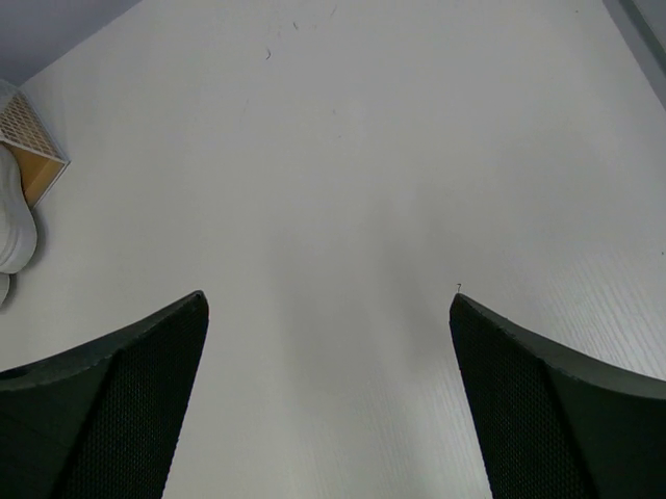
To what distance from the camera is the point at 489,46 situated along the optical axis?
348 millimetres

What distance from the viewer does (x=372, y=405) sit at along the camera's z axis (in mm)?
330

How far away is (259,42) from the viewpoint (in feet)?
1.49

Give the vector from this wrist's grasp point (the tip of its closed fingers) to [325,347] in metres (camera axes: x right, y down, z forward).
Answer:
(-0.005, 0.068, 0.206)

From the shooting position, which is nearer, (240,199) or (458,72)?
(458,72)

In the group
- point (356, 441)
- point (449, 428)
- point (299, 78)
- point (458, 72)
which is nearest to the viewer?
point (449, 428)

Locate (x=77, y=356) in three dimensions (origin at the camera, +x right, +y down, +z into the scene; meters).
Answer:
(-0.057, 0.024, 0.090)

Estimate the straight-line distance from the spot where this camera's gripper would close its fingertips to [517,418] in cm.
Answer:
7.7

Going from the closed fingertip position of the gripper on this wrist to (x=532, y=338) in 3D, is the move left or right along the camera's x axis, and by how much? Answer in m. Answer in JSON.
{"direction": "right", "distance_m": 0.050}

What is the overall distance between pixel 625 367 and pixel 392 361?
0.525ft

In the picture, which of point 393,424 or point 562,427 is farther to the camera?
point 393,424

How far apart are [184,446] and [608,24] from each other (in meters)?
0.52

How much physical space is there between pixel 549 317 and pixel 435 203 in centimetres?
12.3

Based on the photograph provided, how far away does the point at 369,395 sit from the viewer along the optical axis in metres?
0.33

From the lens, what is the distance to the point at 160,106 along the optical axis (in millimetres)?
498

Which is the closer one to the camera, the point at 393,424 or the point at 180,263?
the point at 393,424

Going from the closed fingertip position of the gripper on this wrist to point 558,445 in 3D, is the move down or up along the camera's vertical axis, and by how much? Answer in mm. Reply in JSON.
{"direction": "down", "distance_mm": 17}

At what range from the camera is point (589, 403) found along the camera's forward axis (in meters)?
0.06

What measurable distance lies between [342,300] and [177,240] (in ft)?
0.68

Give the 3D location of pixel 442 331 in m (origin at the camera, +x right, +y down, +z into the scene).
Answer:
(0.085, 0.065, 0.320)

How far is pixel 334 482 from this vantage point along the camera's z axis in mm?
331

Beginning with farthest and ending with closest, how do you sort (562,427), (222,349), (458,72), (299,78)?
(299,78)
(222,349)
(458,72)
(562,427)

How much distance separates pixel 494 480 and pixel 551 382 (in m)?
0.05

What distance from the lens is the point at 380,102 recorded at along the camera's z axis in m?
0.38

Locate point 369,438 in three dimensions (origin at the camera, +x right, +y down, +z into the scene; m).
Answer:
(0.028, 0.152, 0.326)

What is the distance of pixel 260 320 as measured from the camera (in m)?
0.39

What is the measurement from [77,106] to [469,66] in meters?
0.53
